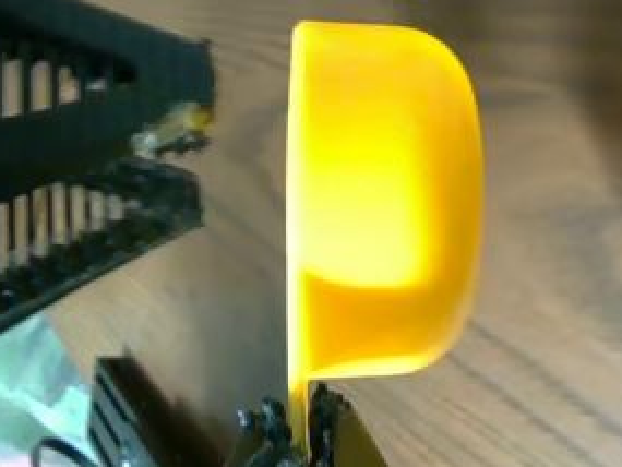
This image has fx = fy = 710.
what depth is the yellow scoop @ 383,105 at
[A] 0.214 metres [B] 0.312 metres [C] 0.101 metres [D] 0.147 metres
[C]
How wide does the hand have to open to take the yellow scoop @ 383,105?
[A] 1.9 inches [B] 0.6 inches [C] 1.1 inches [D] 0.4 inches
[C]
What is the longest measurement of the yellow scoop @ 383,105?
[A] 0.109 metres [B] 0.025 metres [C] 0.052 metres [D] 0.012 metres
[C]
